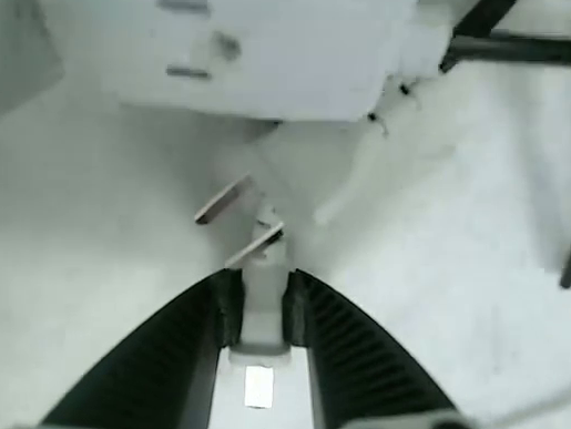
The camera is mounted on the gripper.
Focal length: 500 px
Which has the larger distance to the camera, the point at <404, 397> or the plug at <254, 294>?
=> the plug at <254, 294>
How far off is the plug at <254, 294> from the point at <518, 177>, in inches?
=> 2.7 inches
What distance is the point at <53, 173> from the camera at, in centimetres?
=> 12.6 centimetres
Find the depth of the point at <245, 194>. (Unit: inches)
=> 4.9 inches
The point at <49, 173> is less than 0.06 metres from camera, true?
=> no
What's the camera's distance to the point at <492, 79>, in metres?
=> 0.105 metres
